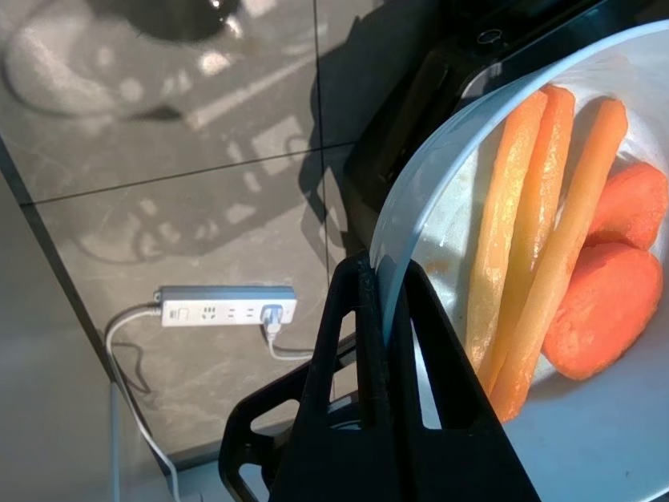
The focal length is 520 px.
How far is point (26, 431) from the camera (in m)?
0.431
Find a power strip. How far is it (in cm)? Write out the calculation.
Pixel: (195, 305)
Endpoints: (160, 306), (295, 306)
Span in the image = 295 - 160 = 135 px
Physical span ≈ 21.4 cm
Depth = focal length · physical span / span in the image = 520 · 21.4 / 135 = 82.4 cm
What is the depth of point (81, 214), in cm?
67.2
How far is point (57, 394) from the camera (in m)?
0.525
